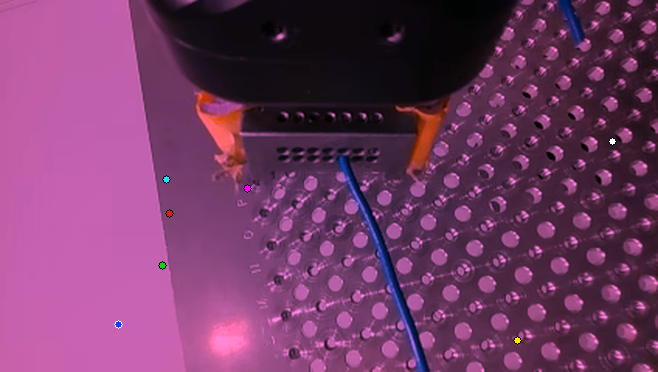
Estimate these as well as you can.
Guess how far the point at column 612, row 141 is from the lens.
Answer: Around 10.3 inches.
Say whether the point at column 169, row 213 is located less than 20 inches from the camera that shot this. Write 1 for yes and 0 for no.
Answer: 1
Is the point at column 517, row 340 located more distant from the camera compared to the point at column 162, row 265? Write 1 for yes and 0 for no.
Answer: 0
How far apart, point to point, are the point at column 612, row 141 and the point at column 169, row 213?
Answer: I get 10.2 inches.
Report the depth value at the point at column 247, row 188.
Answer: I'd estimate 10.9 inches.
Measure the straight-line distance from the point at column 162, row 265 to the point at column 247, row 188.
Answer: Roughly 2.8 inches in a straight line.
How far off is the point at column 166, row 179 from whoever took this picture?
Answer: Estimated at 11.2 inches.
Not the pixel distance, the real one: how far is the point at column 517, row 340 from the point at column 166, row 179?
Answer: Around 8.6 inches, point to point.
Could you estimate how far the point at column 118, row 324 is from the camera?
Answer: Roughly 10.8 inches.
